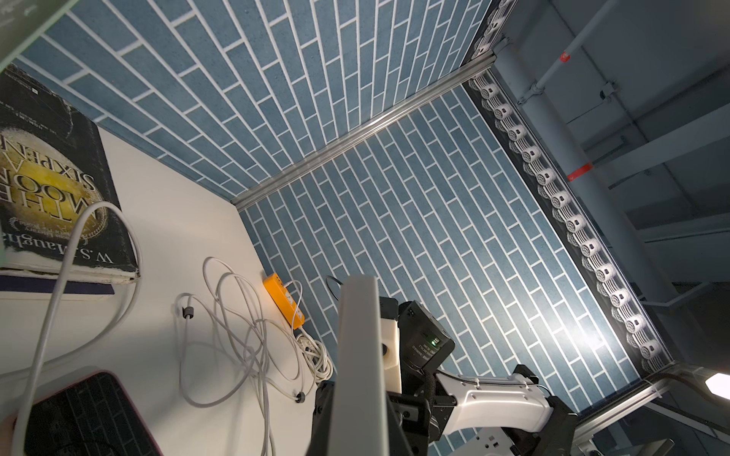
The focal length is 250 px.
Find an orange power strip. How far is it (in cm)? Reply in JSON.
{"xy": [282, 298], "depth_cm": 69.5}
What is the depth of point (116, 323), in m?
0.259
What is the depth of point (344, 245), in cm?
80.0
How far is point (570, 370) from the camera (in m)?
0.734
